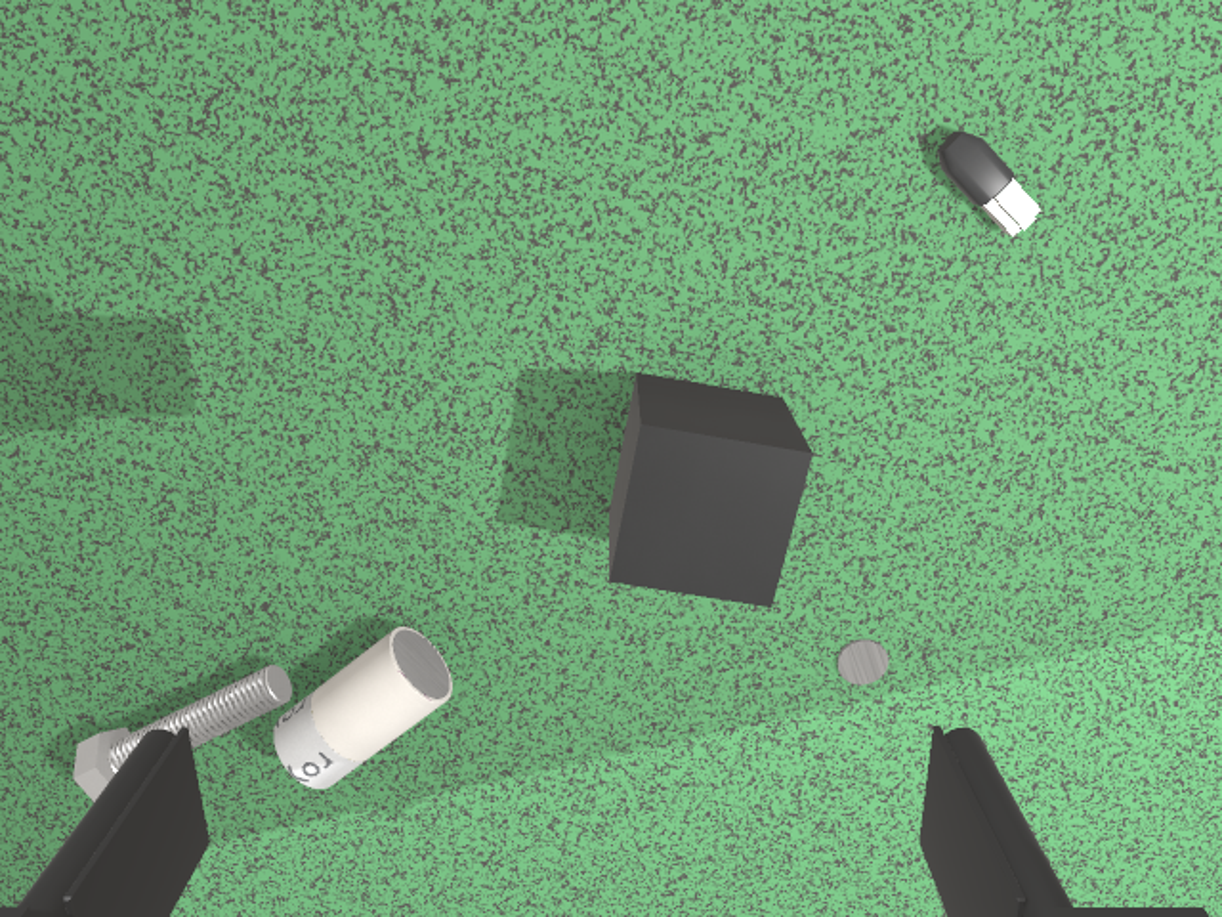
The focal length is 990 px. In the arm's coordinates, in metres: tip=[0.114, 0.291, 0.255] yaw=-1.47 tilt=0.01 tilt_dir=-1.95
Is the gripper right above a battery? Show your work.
Battery: pixel (361, 707)
Where the gripper would land: (589, 381)
Error right in the image ≈ -0.083 m
Error up in the image ≈ -0.111 m
Image right, in the arm's axes = (cos(yaw), sin(yaw)) = (cos(-1.47), sin(-1.47)) = (0.101, -0.995)
Image up, in the arm's axes = (-sin(yaw), cos(yaw)) = (0.995, 0.101)
Move = error right × image right + error up × image up = -0.083 × (0.101, -0.995) + (-0.111) × (0.995, 0.101) = (-0.119, 0.071) m
New position = tip + move = (0.114, 0.291) + (-0.119, 0.071) = (-0.005, 0.362) m
Length of the move = √((-0.119)² + 0.071²) = 0.139 m
Lined up (within 0.02 m)? 0.139 ≥ 0.02, so no
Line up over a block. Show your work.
Block: pixel (705, 491)
Where the gripper would land: (589, 381)
Error right in the image ≈ 0.036 m
Error up in the image ≈ -0.019 m
Image right, in the arm's axes = (cos(yaw), sin(yaw)) = (cos(-1.47), sin(-1.47)) = (0.101, -0.995)
Image up, in the arm's axes = (-sin(yaw), cos(yaw)) = (0.995, 0.101)
Move = error right × image right + error up × image up = 0.036 × (0.101, -0.995) + (-0.019) × (0.995, 0.101) = (-0.015, -0.038) m
New position = tip + move = (0.114, 0.291) + (-0.015, -0.038) = (0.099, 0.253) m
Length of the move = √((-0.015)² + (-0.038)²) = 0.041 m
Lined up to begin with (within 0.02 m)? 0.041 ≥ 0.02, so no
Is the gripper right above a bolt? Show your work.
Bolt: pixel (193, 715)
Where the gripper would land: (589, 381)
Error right in the image ≈ -0.151 m
Error up in the image ≈ -0.125 m
Image right, in the arm's axes = (cos(yaw), sin(yaw)) = (cos(-1.47), sin(-1.47)) = (0.101, -0.995)
Image up, in the arm's axes = (-sin(yaw), cos(yaw)) = (0.995, 0.101)
Move = error right × image right + error up × image up = -0.151 × (0.101, -0.995) + (-0.125) × (0.995, 0.101) = (-0.140, 0.138) m
New position = tip + move = (0.114, 0.291) + (-0.140, 0.138) = (-0.026, 0.429) m
Length of the move = √((-0.140)² + 0.138²) = 0.197 m
Lined up (within 0.02 m)? 0.197 ≥ 0.02, so no
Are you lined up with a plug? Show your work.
Plug: pixel (986, 180)
Where the gripper would land: (589, 381)
Error right in the image ≈ 0.126 m
Error up in the image ≈ 0.069 m
Image right, in the arm's axes = (cos(yaw), sin(yaw)) = (cos(-1.47), sin(-1.47)) = (0.101, -0.995)
Image up, in the arm's axes = (-sin(yaw), cos(yaw)) = (0.995, 0.101)
Move = error right × image right + error up × image up = 0.126 × (0.101, -0.995) + 0.069 × (0.995, 0.101) = (0.081, -0.118) m
New position = tip + move = (0.114, 0.291) + (0.081, -0.118) = (0.195, 0.173) m
Length of the move = √(0.081² + (-0.118)²) = 0.143 m
Lined up (within 0.02 m)? 0.143 ≥ 0.02, so no
